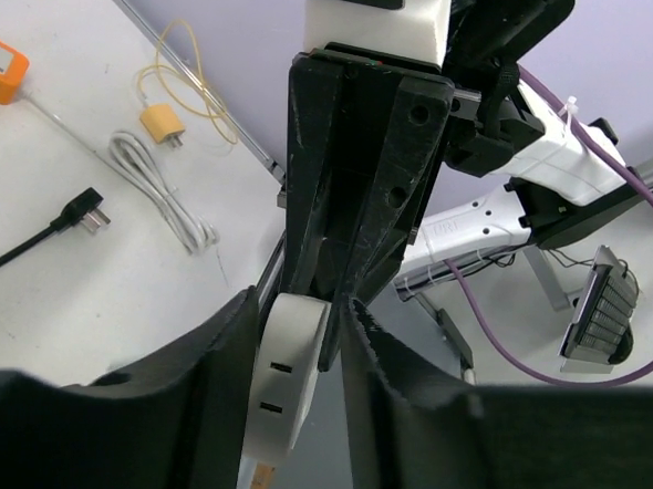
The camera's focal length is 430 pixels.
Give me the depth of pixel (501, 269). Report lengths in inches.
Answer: 38.6 inches
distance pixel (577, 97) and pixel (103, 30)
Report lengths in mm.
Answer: 707 millimeters
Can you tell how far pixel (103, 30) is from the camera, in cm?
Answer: 58.3 centimeters
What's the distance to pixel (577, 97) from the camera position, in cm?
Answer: 68.3 centimeters
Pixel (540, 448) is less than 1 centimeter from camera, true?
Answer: no
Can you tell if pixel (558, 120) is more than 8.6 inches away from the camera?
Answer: yes
